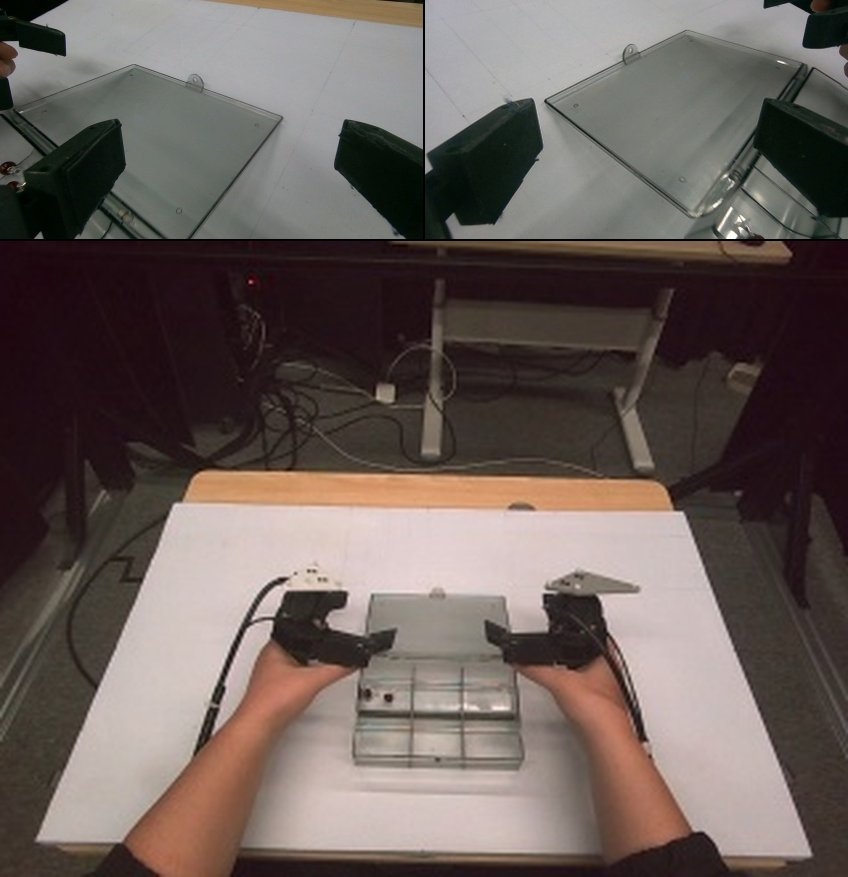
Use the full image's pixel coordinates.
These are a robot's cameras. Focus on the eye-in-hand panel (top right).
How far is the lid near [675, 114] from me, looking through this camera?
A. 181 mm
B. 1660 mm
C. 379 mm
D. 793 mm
A. 181 mm
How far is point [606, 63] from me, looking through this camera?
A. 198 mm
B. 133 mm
A. 198 mm
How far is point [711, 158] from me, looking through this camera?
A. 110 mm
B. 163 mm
B. 163 mm
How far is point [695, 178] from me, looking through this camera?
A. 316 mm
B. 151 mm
B. 151 mm
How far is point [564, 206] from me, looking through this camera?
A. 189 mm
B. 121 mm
B. 121 mm
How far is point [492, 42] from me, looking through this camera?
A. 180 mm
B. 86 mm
A. 180 mm
